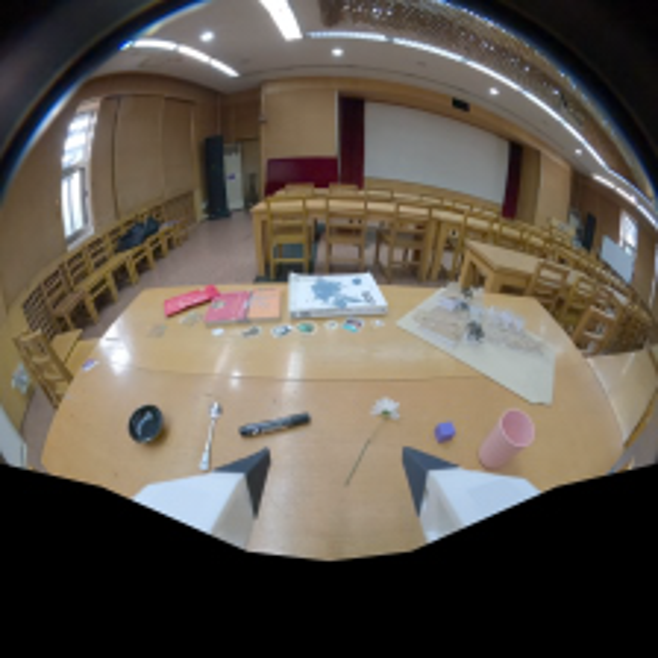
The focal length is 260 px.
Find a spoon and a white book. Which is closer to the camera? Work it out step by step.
Spoon: pixel (210, 436), depth ≈ 42.6 cm
White book: pixel (336, 295), depth ≈ 78.2 cm
Depths: 42.6 < 78.2
Answer: spoon
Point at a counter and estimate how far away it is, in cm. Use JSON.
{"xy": [339, 374], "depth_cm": 56.9}
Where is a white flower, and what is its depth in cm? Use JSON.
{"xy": [383, 409], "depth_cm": 48.7}
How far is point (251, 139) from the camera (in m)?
4.809
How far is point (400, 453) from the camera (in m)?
0.414
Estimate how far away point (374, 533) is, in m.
0.297
